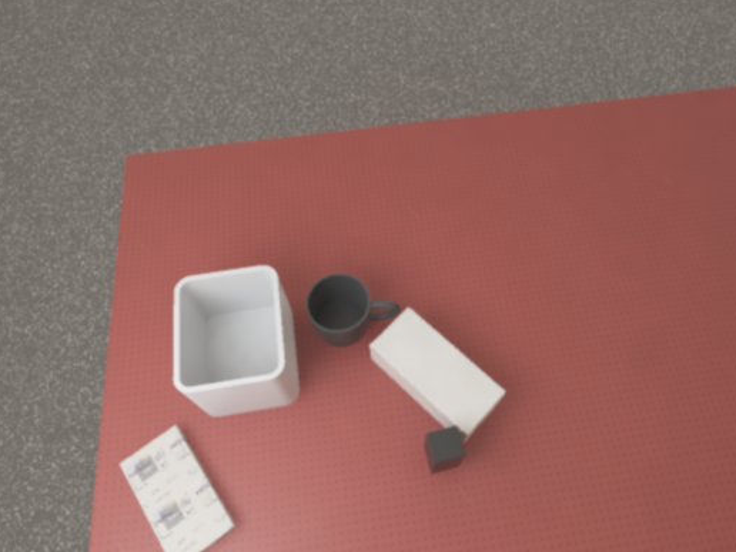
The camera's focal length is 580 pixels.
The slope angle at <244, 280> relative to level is 89°.
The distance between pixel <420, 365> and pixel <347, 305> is 14.4 centimetres.
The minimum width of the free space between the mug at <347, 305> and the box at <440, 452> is 14.9 centimetres.
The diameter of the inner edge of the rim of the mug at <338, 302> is 7.3 centimetres.
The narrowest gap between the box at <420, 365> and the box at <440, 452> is 0.6 centimetres.
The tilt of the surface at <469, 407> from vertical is 90°.
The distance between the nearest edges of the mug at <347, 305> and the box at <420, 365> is 0.8 centimetres.
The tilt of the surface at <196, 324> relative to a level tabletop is 90°.
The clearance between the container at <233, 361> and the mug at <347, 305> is 2.5 centimetres.
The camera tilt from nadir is 26°.
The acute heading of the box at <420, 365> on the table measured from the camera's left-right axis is 45°.
